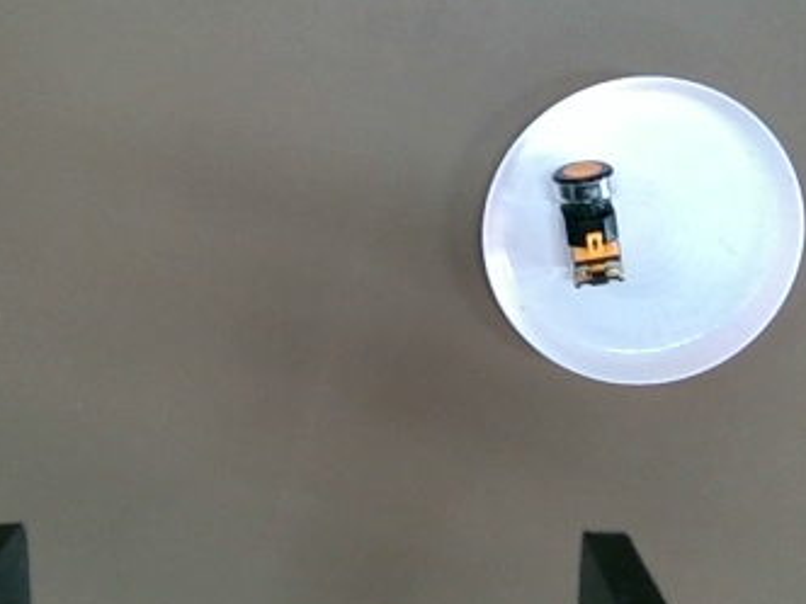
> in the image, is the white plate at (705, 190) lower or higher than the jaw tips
Higher.
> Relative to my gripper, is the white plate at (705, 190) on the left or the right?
Right.
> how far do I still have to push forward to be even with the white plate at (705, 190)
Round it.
40 cm.
